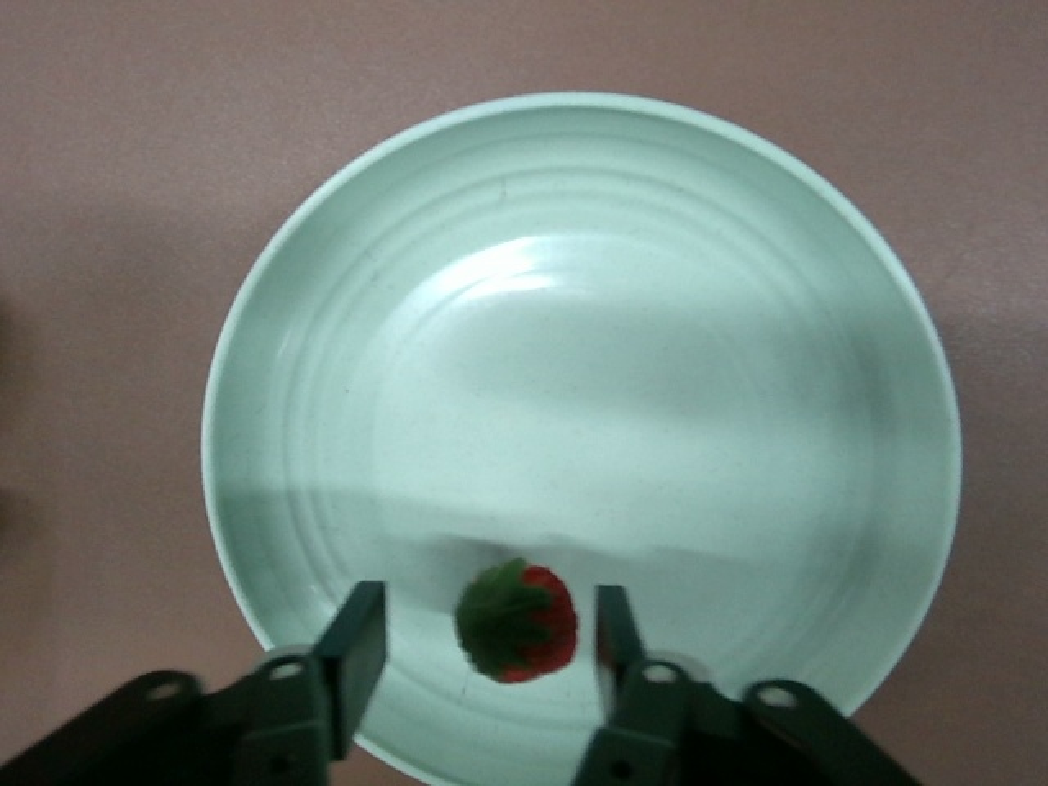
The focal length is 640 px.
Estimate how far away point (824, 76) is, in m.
0.166
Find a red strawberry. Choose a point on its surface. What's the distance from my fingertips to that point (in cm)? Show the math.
Where the fingertips would meet: at (489, 640), depth ≈ 16.4 cm
Red strawberry: at (514, 614), depth ≈ 17.4 cm
Forward = object depth − fingertip depth = 17.4 − 16.4 = 1.0 cm
Right of the fingertips ≈ 0.6 cm
Down from the fingertips ≈ -0.3 cm
Distance = √(forward² + right² + down²) = √(1.0² + 0.6² + (-0.3)²) = 1.2 cm
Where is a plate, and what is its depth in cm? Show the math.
Location: (583, 334)
Opposite edges: (212, 521), (936, 340)
Apparent size = √((936 − 212)² + (521 − 340)²) = 746 px
Real size ≈ 19.4 cm
Depth = focal length × real size ÷ apparent size = 640 × 19.4 ÷ 746 = 16.6 cm
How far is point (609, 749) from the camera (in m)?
0.088
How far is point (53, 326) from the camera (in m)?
0.200
